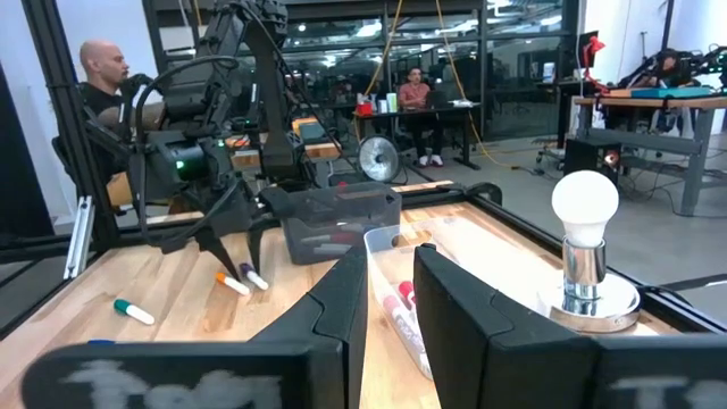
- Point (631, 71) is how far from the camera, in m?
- 3.400m
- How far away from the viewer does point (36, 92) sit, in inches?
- 110.3in
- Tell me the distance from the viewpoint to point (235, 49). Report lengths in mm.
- 529mm
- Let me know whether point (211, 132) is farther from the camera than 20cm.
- yes
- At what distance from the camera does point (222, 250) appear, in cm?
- 50.1cm
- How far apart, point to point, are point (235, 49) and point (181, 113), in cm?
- 13.6cm
